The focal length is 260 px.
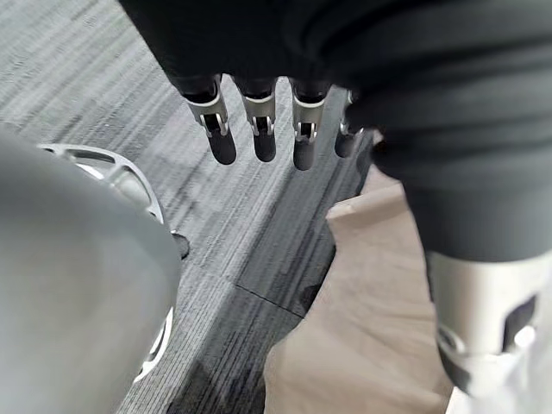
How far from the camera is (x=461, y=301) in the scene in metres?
0.070

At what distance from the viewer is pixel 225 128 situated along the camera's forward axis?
0.483 ft

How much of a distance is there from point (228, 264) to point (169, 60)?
594 mm

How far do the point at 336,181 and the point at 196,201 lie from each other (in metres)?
0.418

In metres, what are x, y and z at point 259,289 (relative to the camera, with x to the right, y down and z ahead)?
(-0.061, 0.187, 0.655)

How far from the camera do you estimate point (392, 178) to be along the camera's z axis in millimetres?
67

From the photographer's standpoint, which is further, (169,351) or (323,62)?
(169,351)

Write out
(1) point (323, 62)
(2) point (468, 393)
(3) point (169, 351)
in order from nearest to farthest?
(1) point (323, 62), (2) point (468, 393), (3) point (169, 351)

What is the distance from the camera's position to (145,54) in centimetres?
68.8

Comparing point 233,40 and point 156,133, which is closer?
point 233,40

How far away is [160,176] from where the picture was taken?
63.1cm

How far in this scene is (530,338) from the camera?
7.2 centimetres

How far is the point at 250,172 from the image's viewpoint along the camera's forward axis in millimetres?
707

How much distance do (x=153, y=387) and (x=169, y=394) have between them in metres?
0.036

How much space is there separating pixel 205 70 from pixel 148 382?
0.666 m

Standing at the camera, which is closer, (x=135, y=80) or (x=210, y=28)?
(x=210, y=28)

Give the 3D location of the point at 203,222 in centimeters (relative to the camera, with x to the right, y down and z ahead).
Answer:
(-19.6, 1.8, 64.2)

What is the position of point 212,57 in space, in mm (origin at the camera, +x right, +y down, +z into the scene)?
(-21, -48, 79)

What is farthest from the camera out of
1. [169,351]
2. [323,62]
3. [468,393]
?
[169,351]

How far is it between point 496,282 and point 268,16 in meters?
0.084

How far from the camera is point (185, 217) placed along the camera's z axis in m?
0.627

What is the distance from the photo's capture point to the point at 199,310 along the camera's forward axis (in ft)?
1.991

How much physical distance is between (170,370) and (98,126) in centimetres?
58.8
